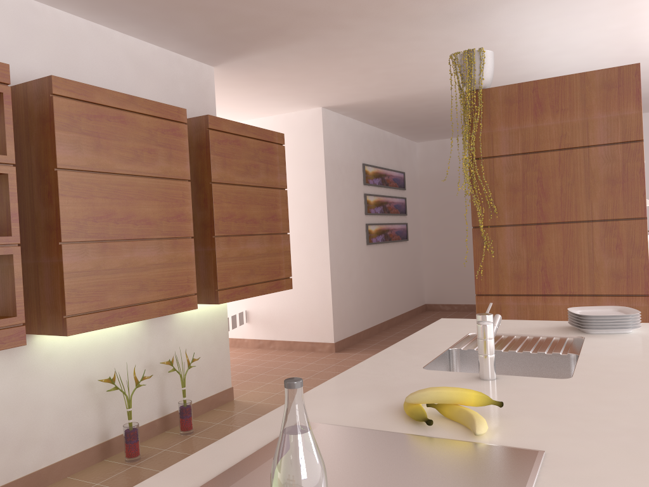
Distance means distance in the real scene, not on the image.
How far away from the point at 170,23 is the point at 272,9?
627 mm

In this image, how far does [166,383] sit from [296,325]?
2.41 metres

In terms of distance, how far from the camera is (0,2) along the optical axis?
2756 mm

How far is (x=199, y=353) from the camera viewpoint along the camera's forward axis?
3.93m

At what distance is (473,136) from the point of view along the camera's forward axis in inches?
129

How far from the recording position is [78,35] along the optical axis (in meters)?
3.15

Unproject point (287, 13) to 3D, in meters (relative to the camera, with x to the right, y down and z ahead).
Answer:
(-0.22, -1.33, 3.26)

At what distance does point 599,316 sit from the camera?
6.53 ft

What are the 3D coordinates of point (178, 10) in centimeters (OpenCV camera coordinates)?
(-82, -130, 314)

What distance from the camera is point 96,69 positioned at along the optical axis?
324 centimetres

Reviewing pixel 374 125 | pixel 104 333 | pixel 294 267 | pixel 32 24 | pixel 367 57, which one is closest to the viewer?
pixel 32 24

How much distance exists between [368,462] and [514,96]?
2.71 metres

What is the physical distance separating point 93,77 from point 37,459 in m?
2.08

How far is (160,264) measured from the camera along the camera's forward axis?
3121 mm

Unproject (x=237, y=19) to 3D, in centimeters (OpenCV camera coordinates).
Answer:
(-51, -132, 332)

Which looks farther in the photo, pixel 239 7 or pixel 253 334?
pixel 253 334

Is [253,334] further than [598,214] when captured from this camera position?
Yes

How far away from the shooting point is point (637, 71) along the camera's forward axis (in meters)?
2.90

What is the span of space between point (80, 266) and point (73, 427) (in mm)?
963

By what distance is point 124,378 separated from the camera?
3336 millimetres

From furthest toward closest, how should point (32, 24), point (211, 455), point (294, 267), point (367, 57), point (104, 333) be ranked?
point (294, 267), point (367, 57), point (104, 333), point (32, 24), point (211, 455)

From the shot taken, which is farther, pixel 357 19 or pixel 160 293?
pixel 357 19

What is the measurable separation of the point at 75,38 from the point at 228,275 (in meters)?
1.63
